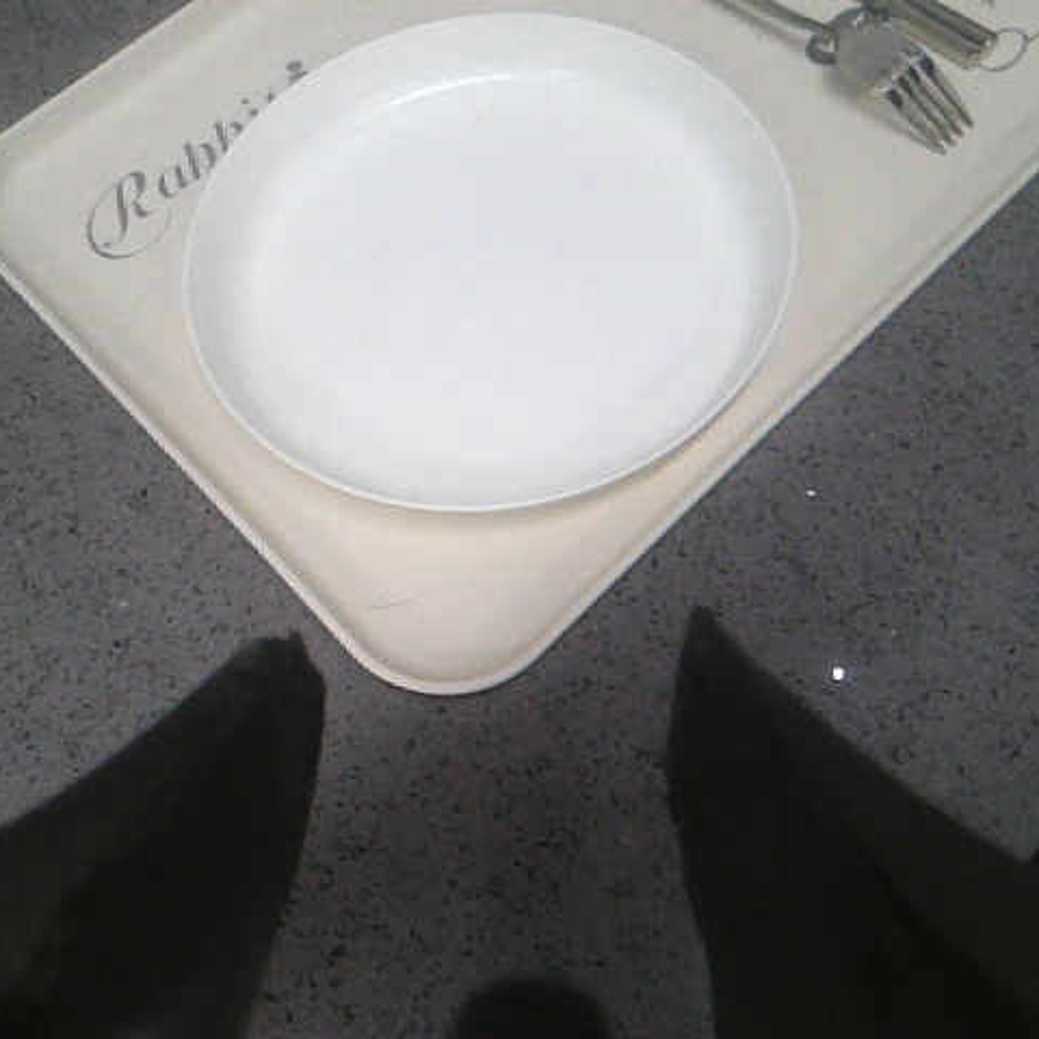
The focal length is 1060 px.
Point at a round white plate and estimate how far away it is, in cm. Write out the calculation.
Position in the image: (490, 258)
Opposite edges: (193, 336), (785, 188)
Span in the image = sqrt((785 - 193)**2 + (336 - 188)**2) = 610 px
Actual span ~ 18.4 cm
Distance = focal length * actual span / span in the image = 1060 * 18.4 / 610 = 32.0 cm
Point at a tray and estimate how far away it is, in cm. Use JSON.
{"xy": [446, 600], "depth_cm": 29.1}
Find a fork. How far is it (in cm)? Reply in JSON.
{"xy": [879, 63], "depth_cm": 35.2}
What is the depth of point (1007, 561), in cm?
28.0
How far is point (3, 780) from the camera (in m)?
0.28
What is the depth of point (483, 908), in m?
0.26
